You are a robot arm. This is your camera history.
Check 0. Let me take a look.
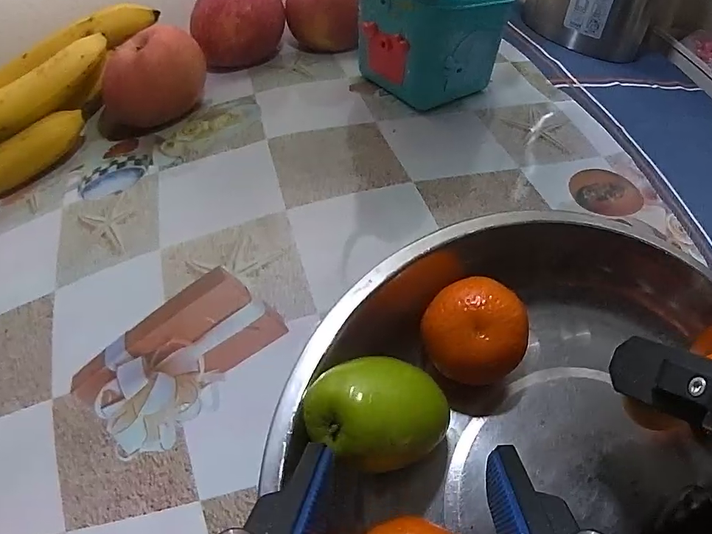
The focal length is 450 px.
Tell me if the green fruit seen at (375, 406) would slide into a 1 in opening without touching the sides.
no
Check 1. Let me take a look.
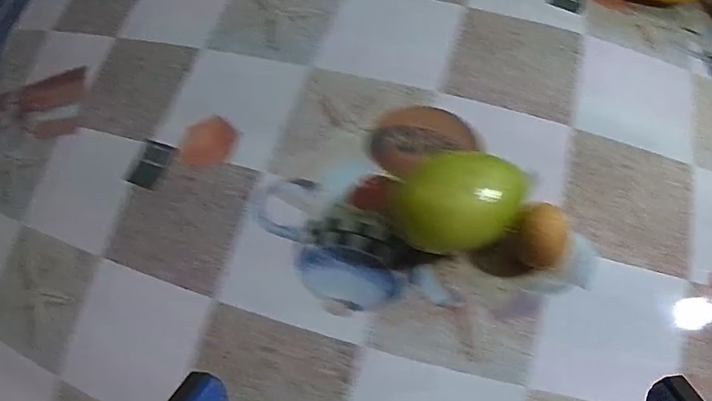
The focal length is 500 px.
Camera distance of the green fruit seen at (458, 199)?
Estimated at 7.3 in.
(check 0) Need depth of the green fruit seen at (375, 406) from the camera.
I'd say 5.0 in.
